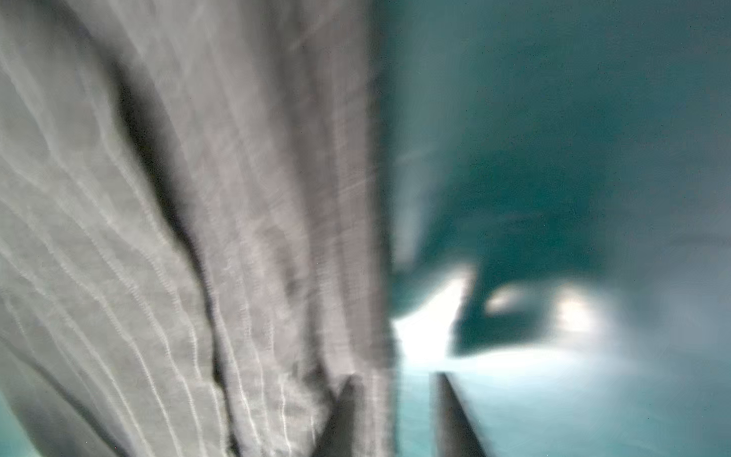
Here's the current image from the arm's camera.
depth reading for the point at (443, 170): 8 cm.
depth reading for the point at (164, 170): 10 cm.
depth reading for the point at (230, 293): 12 cm.
depth reading for the point at (64, 31): 8 cm.
depth reading for the point at (392, 66): 7 cm.
depth reading for the point at (437, 116): 8 cm.
real distance the point at (64, 31) to the point at (164, 170): 4 cm.
